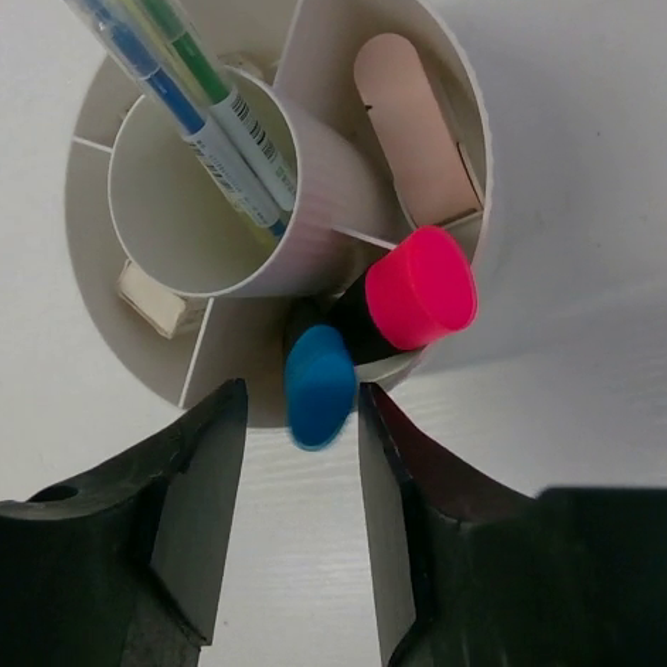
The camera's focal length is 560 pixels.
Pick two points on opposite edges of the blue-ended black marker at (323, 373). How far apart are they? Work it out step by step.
Actual size ≈ 1.9 cm
Endpoints: (284, 375), (354, 373)
Size in pixels = √((354 - 284)² + (375 - 373)²) = 70 px
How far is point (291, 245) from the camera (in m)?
0.146
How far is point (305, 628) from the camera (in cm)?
27.8
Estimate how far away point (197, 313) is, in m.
0.195
